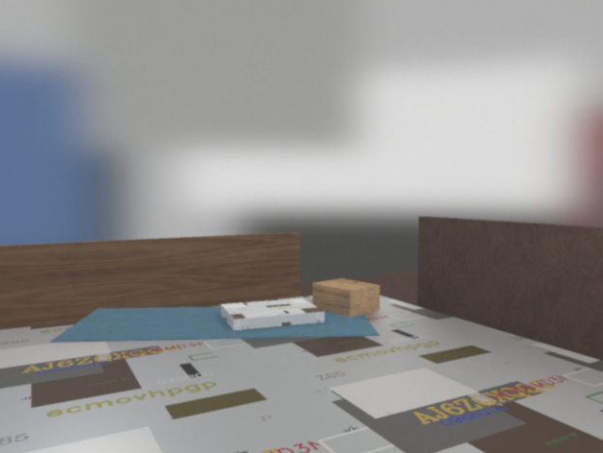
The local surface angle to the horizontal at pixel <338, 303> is 90°.
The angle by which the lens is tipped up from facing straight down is 86°.
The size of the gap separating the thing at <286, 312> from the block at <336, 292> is 2.1 centimetres.
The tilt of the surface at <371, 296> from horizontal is 90°.
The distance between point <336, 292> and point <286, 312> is 12.5 centimetres.
